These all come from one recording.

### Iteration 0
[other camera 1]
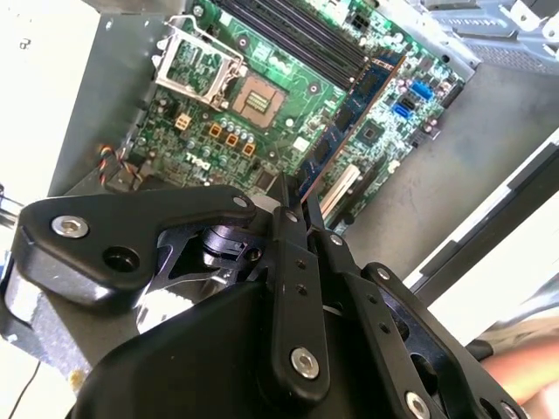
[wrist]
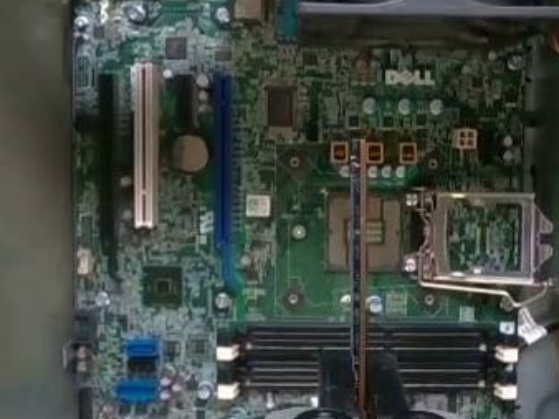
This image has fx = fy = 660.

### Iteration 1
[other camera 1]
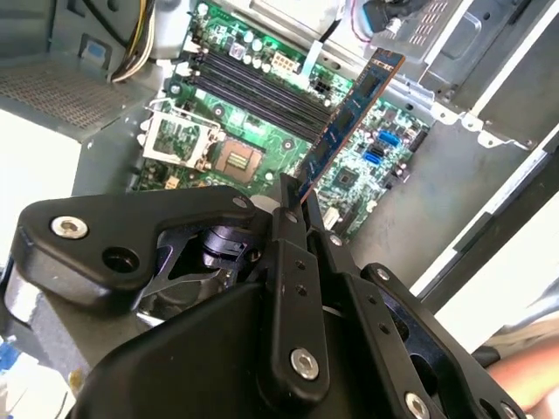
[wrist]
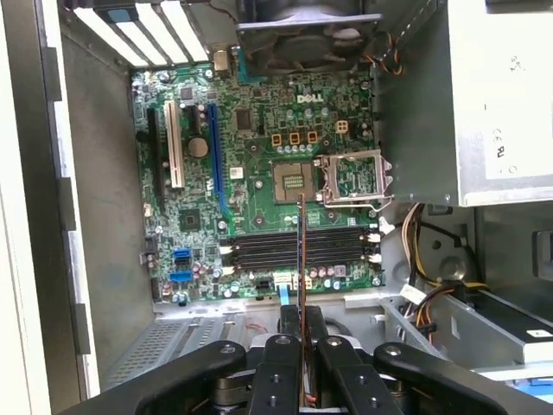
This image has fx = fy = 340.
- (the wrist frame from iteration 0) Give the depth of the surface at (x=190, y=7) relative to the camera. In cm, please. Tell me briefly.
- Close to 34.6 cm.
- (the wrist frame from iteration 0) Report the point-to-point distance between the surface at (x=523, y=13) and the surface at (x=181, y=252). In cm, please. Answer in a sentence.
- The distance is about 22.4 cm.
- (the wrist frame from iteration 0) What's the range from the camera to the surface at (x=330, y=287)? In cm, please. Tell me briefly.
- Estimated at 35.9 cm.
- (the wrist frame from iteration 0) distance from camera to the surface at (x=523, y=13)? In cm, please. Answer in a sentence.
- The surface at (x=523, y=13) sits about 20.2 cm away.
